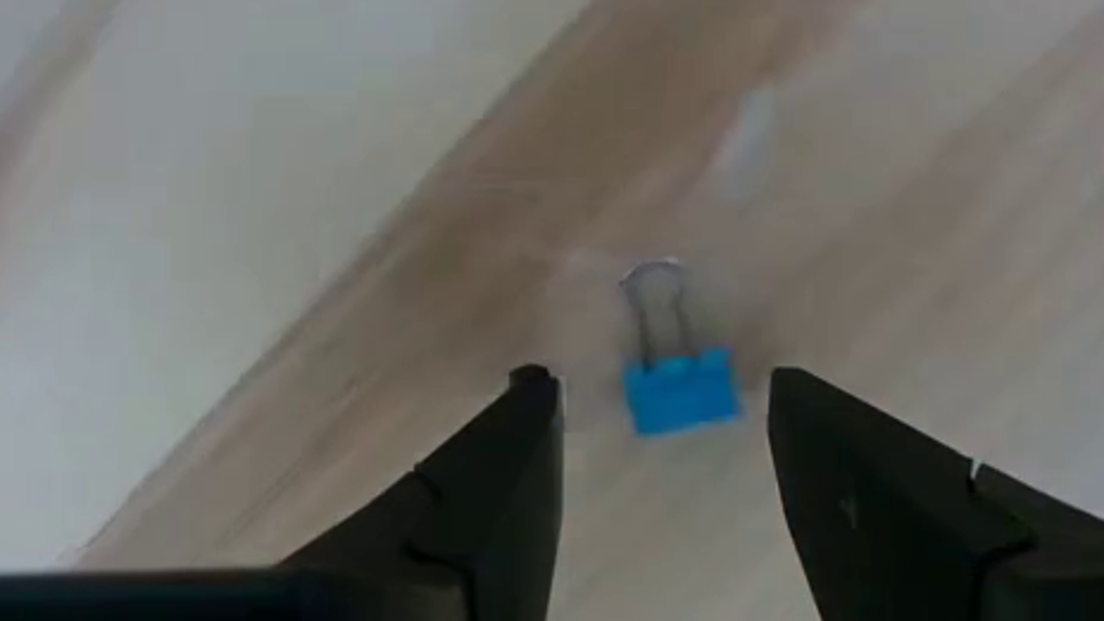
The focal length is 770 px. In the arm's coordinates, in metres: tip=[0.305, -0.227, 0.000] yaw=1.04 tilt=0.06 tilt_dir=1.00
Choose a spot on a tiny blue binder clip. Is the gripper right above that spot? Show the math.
Tiny blue binder clip: at (679, 396)
Where the gripper would land: (660, 386)
Offset right in the image ≈ 0.002 m
Offset up in the image ≈ -0.002 m
Image right, in the arm's axes = (cos(yaw), sin(yaw)) = (cos(1.04), sin(1.04)) = (0.506, 0.862)
Image up, in the arm's axes = (-sin(yaw), cos(yaw)) = (-0.862, 0.506)
Move = offset right × image right + offset up × image up = 0.002 × (0.506, 0.862) + (-0.002) × (-0.862, 0.506) = (0.003, 0.001) m
Target = tip + move = (0.305, -0.227) + (0.003, 0.001) = (0.308, -0.226) m
Distance to move = √(0.003² + 0.001²) = 0.003 m
Lined up (within 0.02 m)? 0.003 < 0.02, so yes
